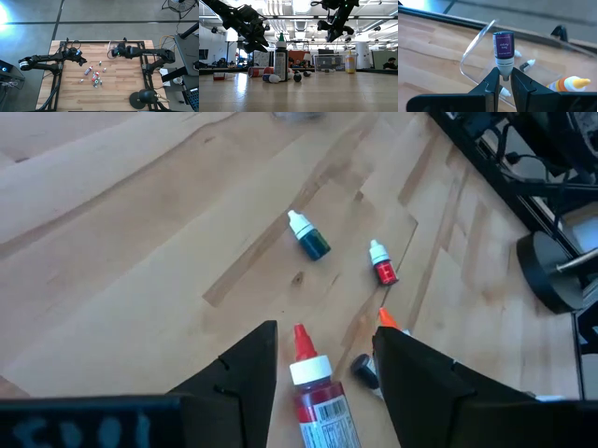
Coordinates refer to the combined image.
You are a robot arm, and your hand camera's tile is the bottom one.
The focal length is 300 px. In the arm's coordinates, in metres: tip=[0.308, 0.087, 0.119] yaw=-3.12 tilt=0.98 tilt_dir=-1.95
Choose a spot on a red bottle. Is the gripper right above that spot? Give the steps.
Red bottle: at (314, 387)
Spot straight below the gripper: (234, 387)
Error right in the picture ≈ 0.043 m
Error up in the picture ≈ 0.000 m
Picture right, in the arm's axes = (cos(yaw), sin(yaw)) = (cos(-3.12), sin(-3.12)) = (-1.000, -0.022)
Picture up, in the arm's axes = (-sin(yaw), cos(yaw)) = (0.022, -1.000)
Move = error right × picture right + error up × picture up = 0.043 × (-1.000, -0.022) + 0.000 × (0.022, -1.000) = (-0.043, -0.001) m
New position = tip + move = (0.308, 0.087) + (-0.043, -0.001) = (0.265, 0.086) m
Length of the move = √((-0.043)² + (-0.001)²) = 0.043 m
Lined up (within 0.02 m)? 0.043 ≥ 0.02, so no
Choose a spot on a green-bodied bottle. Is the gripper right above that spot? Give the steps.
Green-bodied bottle: at (308, 238)
Spot straight below the gripper: (234, 387)
Error right in the picture ≈ 0.045 m
Error up in the picture ≈ 0.123 m
Picture right, in the arm's axes = (cos(yaw), sin(yaw)) = (cos(-3.12), sin(-3.12)) = (-1.000, -0.022)
Picture up, in the arm's axes = (-sin(yaw), cos(yaw)) = (0.022, -1.000)
Move = error right × picture right + error up × picture up = 0.045 × (-1.000, -0.022) + 0.123 × (0.022, -1.000) = (-0.042, -0.124) m
New position = tip + move = (0.308, 0.087) + (-0.042, -0.124) = (0.266, -0.037) m
Length of the move = √((-0.042)² + (-0.124)²) = 0.131 m
Lined up (within 0.02 m)? 0.131 ≥ 0.02, so no
